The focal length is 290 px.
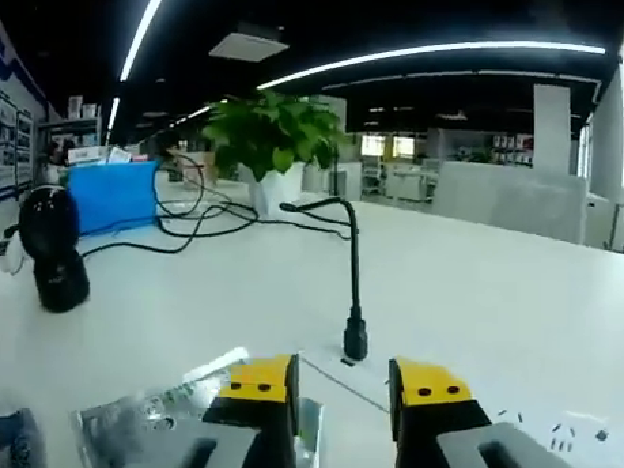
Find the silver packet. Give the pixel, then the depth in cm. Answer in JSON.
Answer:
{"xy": [157, 419], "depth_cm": 13.8}

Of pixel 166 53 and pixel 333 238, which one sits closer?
pixel 333 238

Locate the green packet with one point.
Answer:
(21, 465)

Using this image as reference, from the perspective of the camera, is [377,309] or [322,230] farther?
[322,230]

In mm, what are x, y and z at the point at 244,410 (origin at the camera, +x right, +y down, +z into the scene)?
(-21, 51, 71)

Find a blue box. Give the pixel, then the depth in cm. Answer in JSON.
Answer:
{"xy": [116, 196], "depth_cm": 52.5}

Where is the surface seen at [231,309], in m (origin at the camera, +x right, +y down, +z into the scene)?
(-0.085, 0.078, 0.285)

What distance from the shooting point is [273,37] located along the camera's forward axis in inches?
125.06

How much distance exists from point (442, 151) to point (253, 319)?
17.255ft

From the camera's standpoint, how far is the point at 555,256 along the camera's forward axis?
38.6 cm

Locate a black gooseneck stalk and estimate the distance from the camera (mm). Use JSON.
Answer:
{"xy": [355, 279], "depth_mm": 196}

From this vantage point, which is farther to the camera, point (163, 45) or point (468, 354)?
point (163, 45)

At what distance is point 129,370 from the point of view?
17.9cm

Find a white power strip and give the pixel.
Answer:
[573,438]

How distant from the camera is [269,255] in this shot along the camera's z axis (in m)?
0.443

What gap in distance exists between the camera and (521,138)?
4000mm

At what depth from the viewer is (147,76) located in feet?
14.141

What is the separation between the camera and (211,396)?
0.169 meters

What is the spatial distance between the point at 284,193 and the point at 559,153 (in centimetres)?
490.8

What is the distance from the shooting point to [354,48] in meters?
3.533

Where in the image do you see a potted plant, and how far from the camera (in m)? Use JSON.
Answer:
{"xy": [265, 138], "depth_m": 0.610}

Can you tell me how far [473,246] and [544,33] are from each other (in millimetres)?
3590

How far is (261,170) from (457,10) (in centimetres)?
313.3
